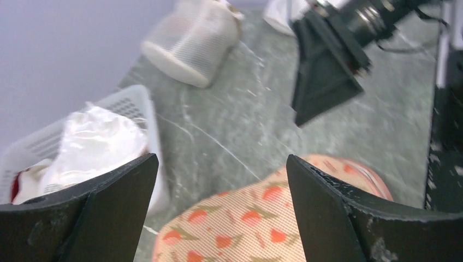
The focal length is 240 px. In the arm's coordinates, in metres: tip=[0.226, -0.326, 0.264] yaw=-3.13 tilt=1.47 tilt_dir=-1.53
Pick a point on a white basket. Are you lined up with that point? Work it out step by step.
White basket: at (129, 103)
Spot straight below the gripper: (272, 226)
Gap right in the image ≈ -0.262 m
Gap up in the image ≈ 0.243 m
Image right, in the arm's axes = (cos(yaw), sin(yaw)) = (cos(-3.13), sin(-3.13)) = (-1.000, -0.012)
Image up, in the arm's axes = (-sin(yaw), cos(yaw)) = (0.012, -1.000)
Move = gap right * image right + gap up * image up = -0.262 * (-1.000, -0.012) + 0.243 * (0.012, -1.000) = (0.265, -0.240) m
New position = tip + move = (0.226, -0.326) + (0.265, -0.240) = (0.491, -0.566) m
Distance to move = sqrt(0.265^2 + (-0.240)^2) = 0.358 m
Lined up (within 0.02 m)? 0.358 >= 0.02, so no
